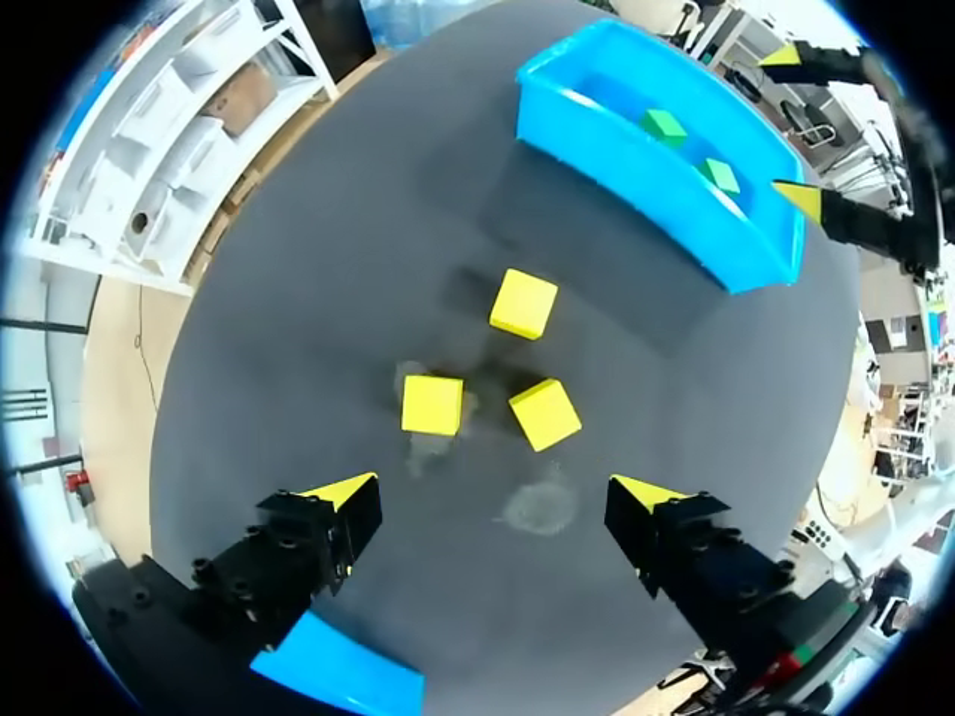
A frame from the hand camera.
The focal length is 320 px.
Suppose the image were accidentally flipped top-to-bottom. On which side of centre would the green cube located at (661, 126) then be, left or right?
right
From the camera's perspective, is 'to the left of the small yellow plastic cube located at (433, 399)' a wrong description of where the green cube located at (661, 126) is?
yes
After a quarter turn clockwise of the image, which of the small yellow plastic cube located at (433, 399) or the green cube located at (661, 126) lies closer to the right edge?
the green cube
